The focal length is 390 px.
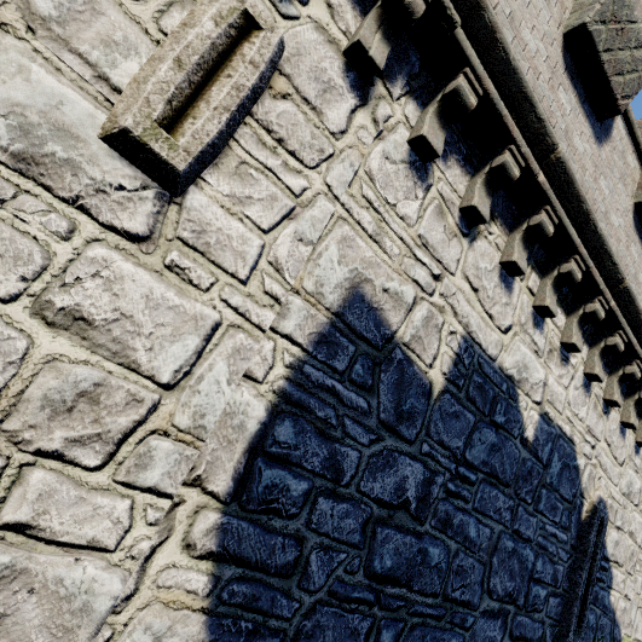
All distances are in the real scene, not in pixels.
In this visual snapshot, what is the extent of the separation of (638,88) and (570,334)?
336 centimetres

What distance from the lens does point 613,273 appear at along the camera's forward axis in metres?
5.79

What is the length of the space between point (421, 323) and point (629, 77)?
4.40m

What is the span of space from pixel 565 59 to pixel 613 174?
6.34ft

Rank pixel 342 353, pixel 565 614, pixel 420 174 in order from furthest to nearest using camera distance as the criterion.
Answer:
pixel 565 614
pixel 420 174
pixel 342 353

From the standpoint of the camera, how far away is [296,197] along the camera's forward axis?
3.09 metres

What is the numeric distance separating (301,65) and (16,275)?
2.54 m

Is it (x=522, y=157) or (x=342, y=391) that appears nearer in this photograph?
(x=342, y=391)

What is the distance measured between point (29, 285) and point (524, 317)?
535 centimetres

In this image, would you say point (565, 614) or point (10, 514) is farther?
point (565, 614)

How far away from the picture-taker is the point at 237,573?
9.42 feet

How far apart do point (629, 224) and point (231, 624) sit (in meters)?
7.44

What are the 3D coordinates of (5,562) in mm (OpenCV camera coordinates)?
(-1687, 1292, 2065)

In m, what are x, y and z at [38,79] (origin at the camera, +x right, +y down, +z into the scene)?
(-1.55, -1.32, 2.13)

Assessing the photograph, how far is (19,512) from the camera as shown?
2099 mm

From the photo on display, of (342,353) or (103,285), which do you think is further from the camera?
(342,353)

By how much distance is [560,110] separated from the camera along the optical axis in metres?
4.70

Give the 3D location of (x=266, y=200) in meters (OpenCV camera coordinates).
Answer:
(-0.41, -0.92, 2.94)

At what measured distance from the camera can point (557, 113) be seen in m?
4.66

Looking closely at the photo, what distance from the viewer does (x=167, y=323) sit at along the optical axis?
8.31 feet

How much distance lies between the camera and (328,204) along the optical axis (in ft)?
10.7

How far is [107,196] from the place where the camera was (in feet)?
7.62

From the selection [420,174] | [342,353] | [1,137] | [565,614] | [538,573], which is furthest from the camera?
[565,614]
